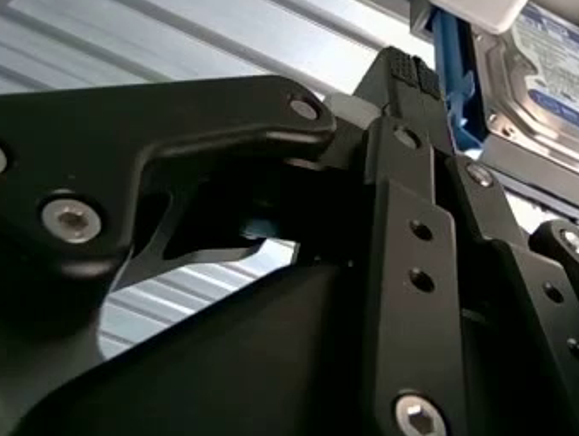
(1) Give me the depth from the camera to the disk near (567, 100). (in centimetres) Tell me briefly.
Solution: About 24.9 centimetres.
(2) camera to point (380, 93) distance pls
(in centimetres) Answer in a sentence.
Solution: Point (380, 93) sits about 14.7 centimetres away.
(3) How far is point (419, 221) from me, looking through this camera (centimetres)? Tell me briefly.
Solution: Roughly 9.7 centimetres from the viewpoint.
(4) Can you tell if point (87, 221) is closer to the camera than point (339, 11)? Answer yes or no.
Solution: Yes.
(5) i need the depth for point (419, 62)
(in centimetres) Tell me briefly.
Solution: Maybe 15.9 centimetres.
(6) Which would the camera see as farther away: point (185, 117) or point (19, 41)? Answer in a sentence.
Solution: The farther one is point (19, 41).
